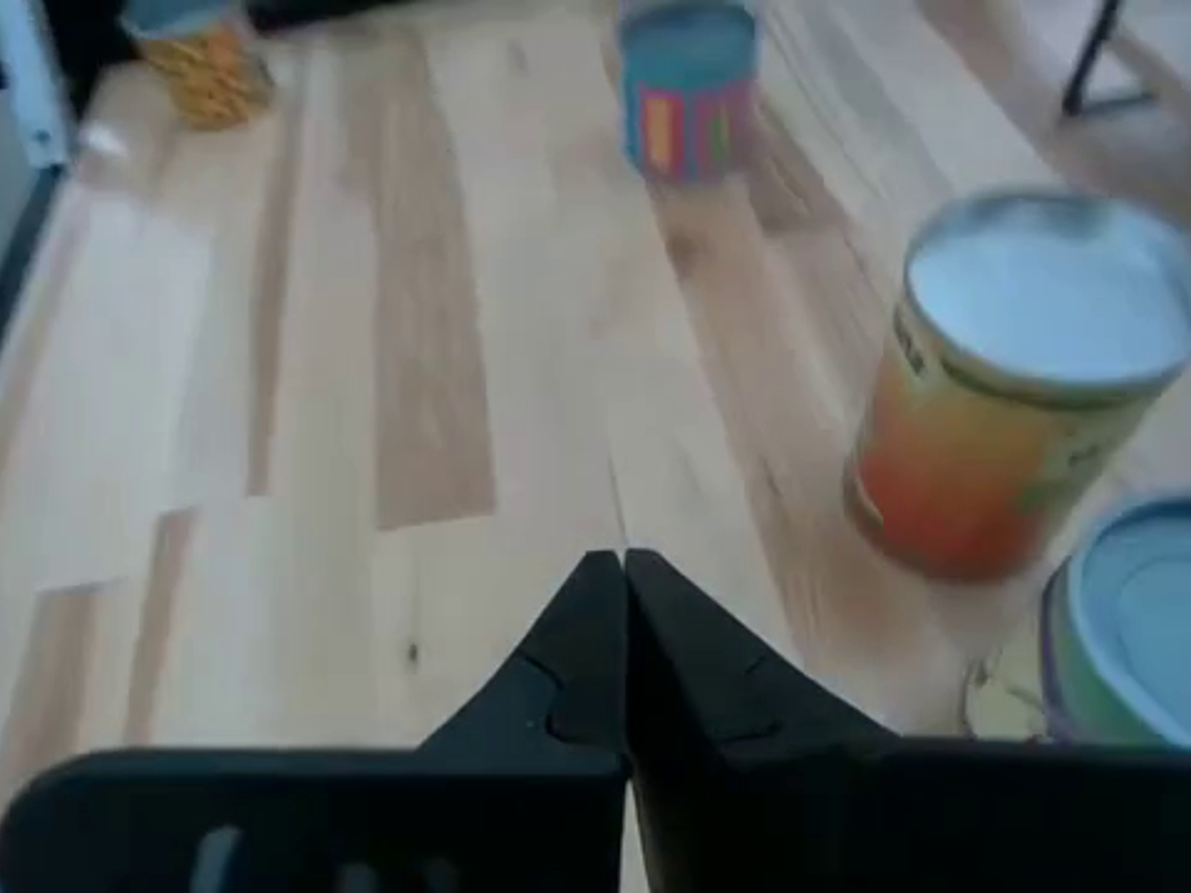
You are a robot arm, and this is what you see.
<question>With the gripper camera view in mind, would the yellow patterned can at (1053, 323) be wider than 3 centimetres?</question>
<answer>yes</answer>
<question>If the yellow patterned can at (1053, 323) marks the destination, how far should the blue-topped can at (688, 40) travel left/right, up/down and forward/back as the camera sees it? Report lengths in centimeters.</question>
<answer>5.5 centimetres to the right, 15.4 centimetres down, 16.8 centimetres back</answer>
